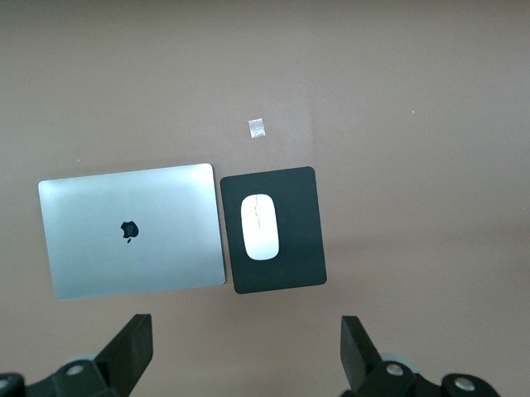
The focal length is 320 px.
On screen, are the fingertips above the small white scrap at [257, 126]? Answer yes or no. No
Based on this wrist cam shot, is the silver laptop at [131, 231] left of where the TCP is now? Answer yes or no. Yes
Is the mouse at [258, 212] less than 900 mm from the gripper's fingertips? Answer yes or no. Yes
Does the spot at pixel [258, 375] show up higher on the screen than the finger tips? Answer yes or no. No
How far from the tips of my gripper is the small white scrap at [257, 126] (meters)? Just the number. 0.421
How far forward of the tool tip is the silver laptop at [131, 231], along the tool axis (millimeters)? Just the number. 381
